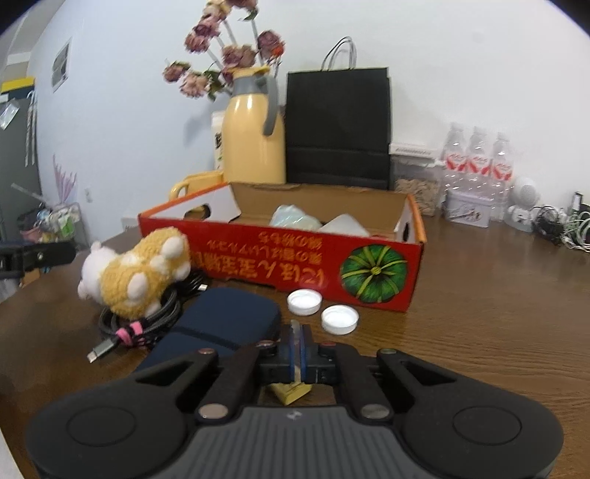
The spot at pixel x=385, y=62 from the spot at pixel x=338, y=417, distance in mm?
760 mm
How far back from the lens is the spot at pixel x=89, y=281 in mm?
212 mm
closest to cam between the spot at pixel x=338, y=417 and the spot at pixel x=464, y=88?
The spot at pixel x=338, y=417
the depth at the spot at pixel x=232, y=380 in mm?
67 mm
